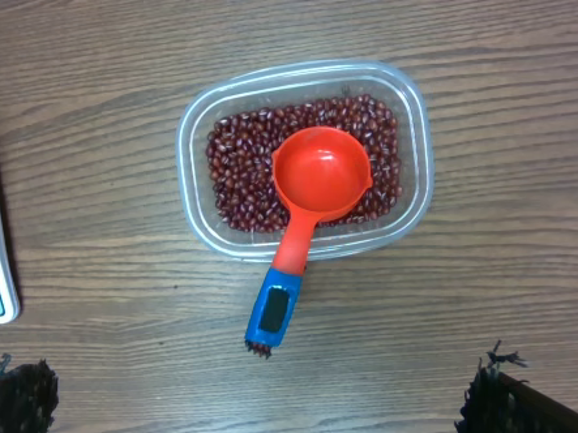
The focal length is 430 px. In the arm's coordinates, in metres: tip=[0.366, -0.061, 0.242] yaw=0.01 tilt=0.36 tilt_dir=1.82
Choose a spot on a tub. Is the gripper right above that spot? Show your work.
Tub: at (189, 155)
Going straight down, the gripper lands at: (291, 268)
Gap right in the image ≈ -0.066 m
Gap up in the image ≈ 0.071 m
Image right, in the arm's axes = (cos(yaw), sin(yaw)) = (cos(0.01), sin(0.01)) = (1.000, 0.010)
Image up, in the arm's axes = (-sin(yaw), cos(yaw)) = (-0.010, 1.000)
Move = gap right × image right + gap up × image up = -0.066 × (1.000, 0.010) + 0.071 × (-0.010, 1.000) = (-0.067, 0.070) m
Goal = tip + move = (0.366, -0.061) + (-0.067, 0.070) = (0.299, 0.009) m
Distance to move = √((-0.067)² + 0.070²) = 0.097 m
Lined up (within 0.02 m)? 0.097 ≥ 0.02, so no
